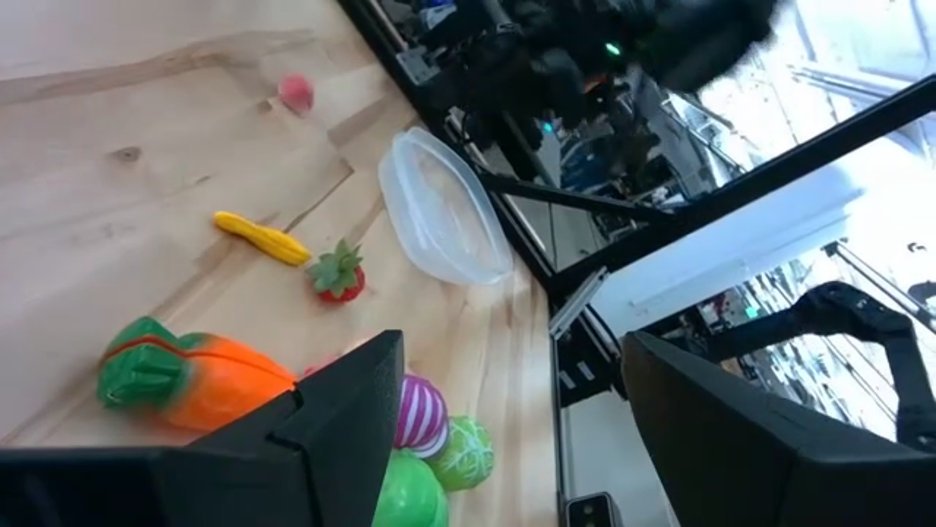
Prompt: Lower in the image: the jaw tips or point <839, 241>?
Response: The jaw tips

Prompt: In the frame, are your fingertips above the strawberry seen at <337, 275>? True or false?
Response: False

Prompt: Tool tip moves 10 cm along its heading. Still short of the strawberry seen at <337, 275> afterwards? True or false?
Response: True

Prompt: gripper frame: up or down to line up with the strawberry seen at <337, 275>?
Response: down

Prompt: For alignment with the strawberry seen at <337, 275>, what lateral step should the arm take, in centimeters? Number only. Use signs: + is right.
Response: -10.1

